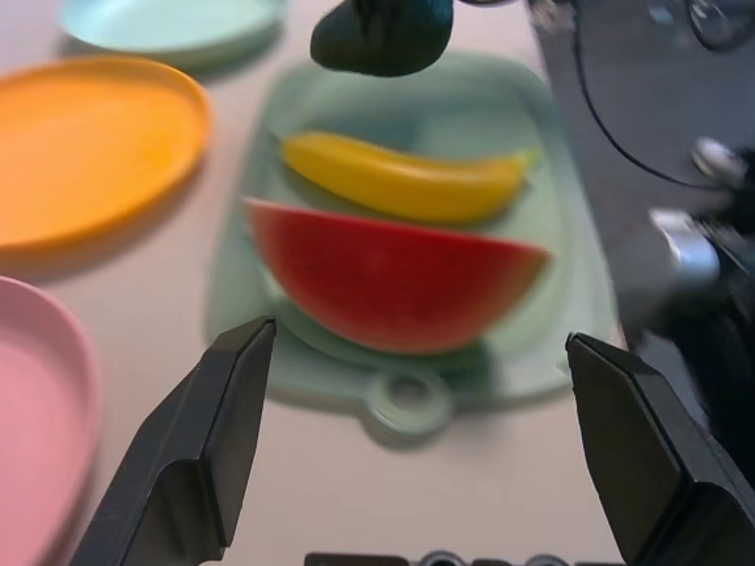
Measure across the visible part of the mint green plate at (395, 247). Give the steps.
Physical span ≈ 21.5 cm
Opposite edges: (216, 261), (594, 232)
Span in the image = √((594 - 216)² + (261 - 232)²) = 379 px
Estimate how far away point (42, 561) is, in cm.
18.8
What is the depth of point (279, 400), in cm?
23.3
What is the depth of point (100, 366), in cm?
25.0
